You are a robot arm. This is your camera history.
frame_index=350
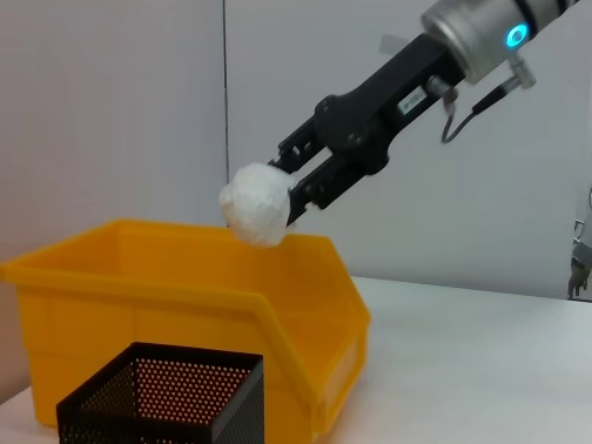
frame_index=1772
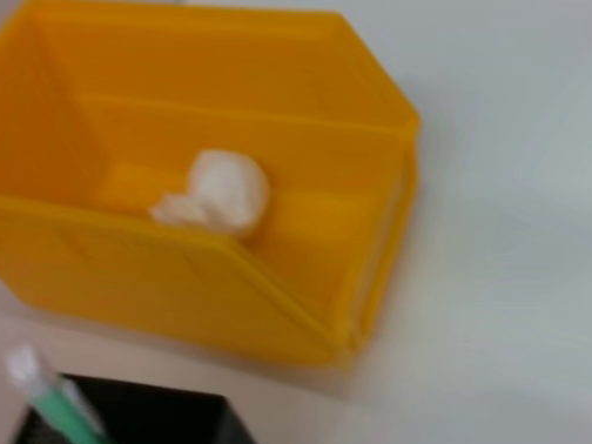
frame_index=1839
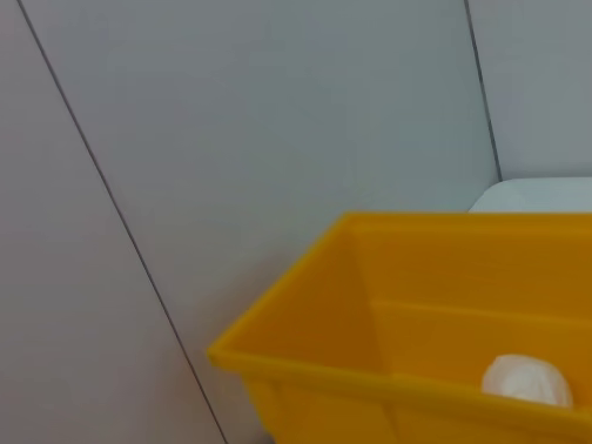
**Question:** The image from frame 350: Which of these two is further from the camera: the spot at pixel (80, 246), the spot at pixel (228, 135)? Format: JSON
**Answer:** {"result": "spot at pixel (228, 135)"}

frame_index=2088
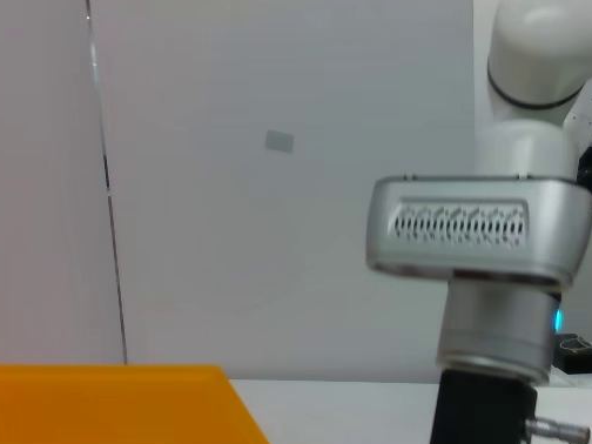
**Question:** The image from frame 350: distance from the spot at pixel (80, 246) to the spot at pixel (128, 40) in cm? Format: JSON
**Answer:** {"result_cm": 21.9}

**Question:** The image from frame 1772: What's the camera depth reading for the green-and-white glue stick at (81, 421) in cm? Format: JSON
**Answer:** {"result_cm": 24.9}

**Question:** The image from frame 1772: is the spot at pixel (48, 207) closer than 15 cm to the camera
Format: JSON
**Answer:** {"result": false}

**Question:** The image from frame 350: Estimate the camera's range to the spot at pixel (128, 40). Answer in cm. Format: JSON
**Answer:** {"result_cm": 65.3}

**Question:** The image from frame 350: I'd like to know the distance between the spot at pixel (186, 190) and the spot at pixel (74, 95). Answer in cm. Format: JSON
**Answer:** {"result_cm": 20.0}

